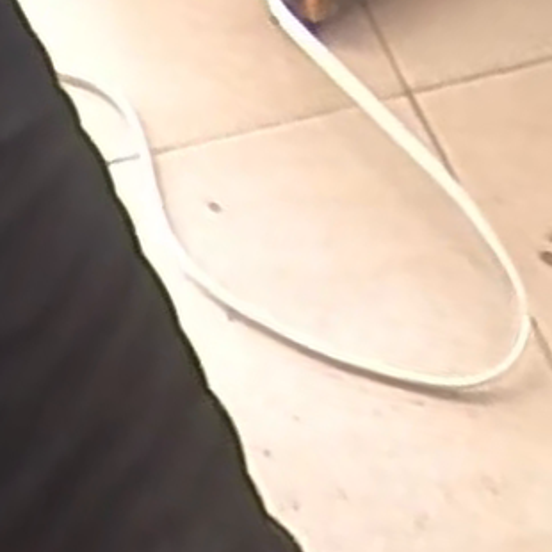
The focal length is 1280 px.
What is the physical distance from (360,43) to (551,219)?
0.521 ft

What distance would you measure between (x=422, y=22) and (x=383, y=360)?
9.48 inches

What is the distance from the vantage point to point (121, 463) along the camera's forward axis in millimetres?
279

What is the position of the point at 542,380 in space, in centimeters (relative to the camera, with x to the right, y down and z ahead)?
(12.3, 4.8, 59.9)

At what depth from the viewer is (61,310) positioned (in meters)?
0.282

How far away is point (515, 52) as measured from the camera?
0.724 m

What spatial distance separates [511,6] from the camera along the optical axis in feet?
2.467

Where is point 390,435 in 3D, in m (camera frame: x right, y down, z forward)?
(0.052, 0.072, 0.585)

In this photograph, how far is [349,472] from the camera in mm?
578

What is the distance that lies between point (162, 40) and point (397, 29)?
14.0 centimetres

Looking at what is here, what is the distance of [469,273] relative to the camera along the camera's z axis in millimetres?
641

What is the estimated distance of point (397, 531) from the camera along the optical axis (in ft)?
1.841

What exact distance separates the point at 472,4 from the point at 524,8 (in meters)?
0.030

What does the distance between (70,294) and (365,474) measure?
316mm

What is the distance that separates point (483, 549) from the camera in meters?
0.548

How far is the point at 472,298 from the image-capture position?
0.628 meters

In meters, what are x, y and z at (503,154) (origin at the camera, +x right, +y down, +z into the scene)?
(0.121, -0.065, 0.682)

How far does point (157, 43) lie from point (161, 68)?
0.082 ft
